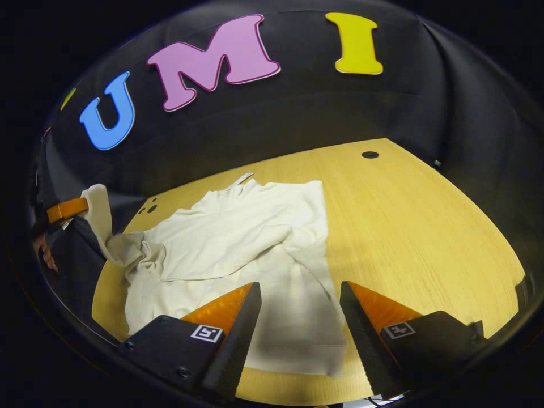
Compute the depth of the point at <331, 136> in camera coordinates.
Around 58.3 centimetres.
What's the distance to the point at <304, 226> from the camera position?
Around 30.4 centimetres.
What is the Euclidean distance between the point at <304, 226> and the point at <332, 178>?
Around 21.6 centimetres.
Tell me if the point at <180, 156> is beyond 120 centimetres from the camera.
No.
